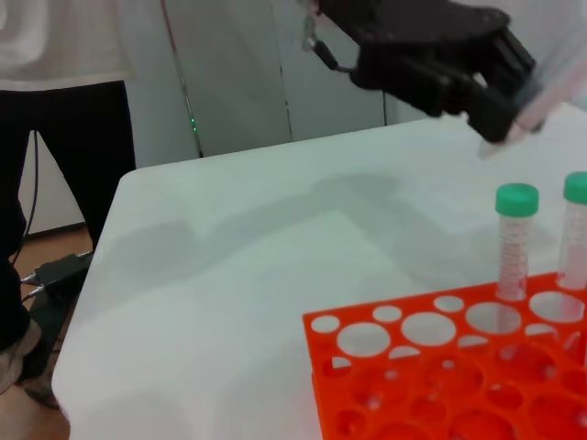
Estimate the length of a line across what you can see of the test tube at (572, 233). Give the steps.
Actual size ≈ 7.0 cm
Endpoints: (572, 173), (572, 289)
Apparent size = 289 - 173 = 116 px
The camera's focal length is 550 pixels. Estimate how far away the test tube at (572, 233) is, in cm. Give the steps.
Depth = focal length × actual size / apparent size = 550 × 7.0 / 116 = 33.2 cm
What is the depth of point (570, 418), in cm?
26.6
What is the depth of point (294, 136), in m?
1.955
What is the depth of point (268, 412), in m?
0.354
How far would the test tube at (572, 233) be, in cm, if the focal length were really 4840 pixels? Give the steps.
Depth = focal length × actual size / apparent size = 4840 × 7.0 / 116 = 292.1 cm
